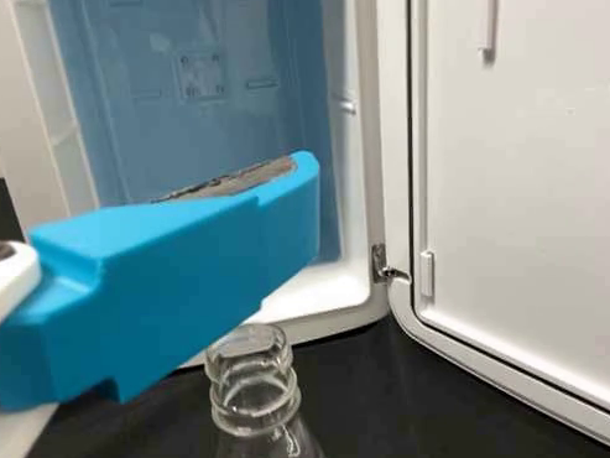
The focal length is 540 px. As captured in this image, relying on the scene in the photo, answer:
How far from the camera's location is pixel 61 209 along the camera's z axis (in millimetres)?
369

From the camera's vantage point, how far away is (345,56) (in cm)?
40.1

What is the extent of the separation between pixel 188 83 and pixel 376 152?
247 millimetres

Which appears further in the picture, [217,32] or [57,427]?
[217,32]

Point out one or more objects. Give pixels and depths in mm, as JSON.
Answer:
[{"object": "incubator", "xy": [191, 63], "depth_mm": 552}, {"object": "flask", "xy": [261, 436], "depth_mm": 225}]

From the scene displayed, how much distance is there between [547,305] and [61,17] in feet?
1.49

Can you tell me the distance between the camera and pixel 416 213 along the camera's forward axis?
0.38 meters

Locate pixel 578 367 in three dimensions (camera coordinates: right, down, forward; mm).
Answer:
(166, 84, 320)

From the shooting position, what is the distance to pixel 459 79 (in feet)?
1.08

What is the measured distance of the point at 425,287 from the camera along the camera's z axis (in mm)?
400

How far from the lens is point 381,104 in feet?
1.26

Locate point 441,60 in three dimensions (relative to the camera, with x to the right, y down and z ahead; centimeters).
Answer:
(8.5, -10.6, 33.7)

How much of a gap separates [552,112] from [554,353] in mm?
150

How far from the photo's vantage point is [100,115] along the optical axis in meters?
0.55

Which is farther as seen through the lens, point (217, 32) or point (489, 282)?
point (217, 32)

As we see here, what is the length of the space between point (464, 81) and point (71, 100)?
287 mm

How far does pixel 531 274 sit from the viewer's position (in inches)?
12.95

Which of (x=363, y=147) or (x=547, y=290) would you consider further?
(x=363, y=147)
